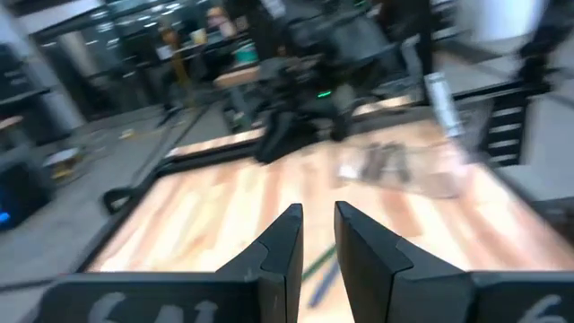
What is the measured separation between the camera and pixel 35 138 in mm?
3987

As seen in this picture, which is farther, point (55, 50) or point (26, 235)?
point (55, 50)

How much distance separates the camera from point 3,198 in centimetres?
277.2

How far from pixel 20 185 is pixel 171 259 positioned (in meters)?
3.495

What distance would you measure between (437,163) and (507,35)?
4359 millimetres

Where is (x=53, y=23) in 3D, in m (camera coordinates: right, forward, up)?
(-3.564, 4.333, 2.120)

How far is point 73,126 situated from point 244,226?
5463 mm

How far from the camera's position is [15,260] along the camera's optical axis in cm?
222.2

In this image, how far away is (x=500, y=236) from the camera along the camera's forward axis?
37.9 cm

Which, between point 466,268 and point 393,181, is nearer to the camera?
point 466,268

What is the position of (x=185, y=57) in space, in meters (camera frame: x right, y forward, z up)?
(-1.572, 4.343, 1.601)

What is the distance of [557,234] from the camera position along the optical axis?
358 mm

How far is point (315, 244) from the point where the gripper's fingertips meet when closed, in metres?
0.356

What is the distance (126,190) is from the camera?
27.55 inches

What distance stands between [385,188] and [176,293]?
523 millimetres

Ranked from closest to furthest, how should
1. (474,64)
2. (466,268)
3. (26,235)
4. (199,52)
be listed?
(466,268), (26,235), (474,64), (199,52)

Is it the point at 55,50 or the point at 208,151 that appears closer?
the point at 208,151

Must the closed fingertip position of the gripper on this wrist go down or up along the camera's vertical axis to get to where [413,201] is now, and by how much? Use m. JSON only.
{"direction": "down", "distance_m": 0.042}

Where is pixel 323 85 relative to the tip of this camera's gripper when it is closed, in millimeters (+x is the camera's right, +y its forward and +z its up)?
(35, 285, 126)

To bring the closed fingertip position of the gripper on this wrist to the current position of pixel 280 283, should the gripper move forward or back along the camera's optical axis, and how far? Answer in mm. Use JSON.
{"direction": "back", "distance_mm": 59}

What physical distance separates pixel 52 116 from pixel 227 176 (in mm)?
4970

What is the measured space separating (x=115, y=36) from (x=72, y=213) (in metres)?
2.954

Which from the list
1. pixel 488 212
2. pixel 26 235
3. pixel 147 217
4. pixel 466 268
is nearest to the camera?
pixel 466 268

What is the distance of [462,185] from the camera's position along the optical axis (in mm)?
477

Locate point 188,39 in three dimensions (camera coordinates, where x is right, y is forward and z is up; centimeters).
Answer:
(-150.0, 428.7, 184.8)

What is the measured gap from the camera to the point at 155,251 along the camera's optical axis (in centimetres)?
52.8

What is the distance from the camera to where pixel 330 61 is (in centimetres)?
38.1
